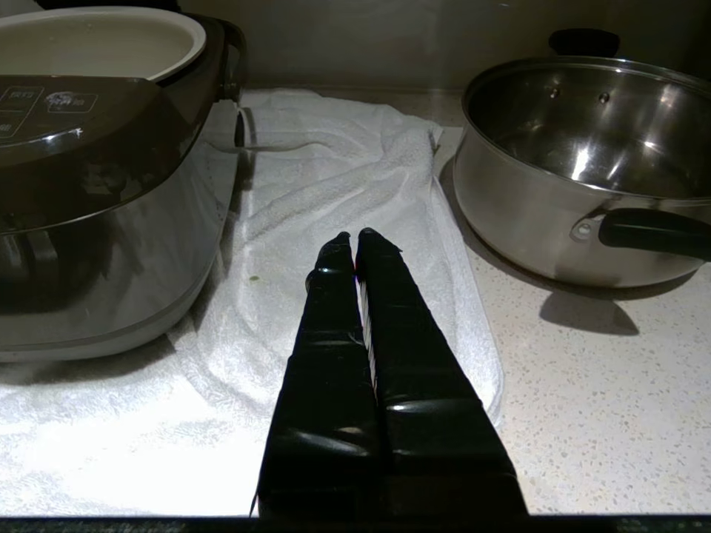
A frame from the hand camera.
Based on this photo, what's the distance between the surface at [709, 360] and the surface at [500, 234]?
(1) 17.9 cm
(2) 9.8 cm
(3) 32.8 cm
(1) 17.9 cm

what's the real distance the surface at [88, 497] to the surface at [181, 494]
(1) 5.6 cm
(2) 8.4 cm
(1) 5.6 cm

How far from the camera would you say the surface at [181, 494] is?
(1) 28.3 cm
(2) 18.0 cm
(1) 28.3 cm

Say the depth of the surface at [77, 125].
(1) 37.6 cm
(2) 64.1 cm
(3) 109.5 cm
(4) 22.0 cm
(4) 22.0 cm

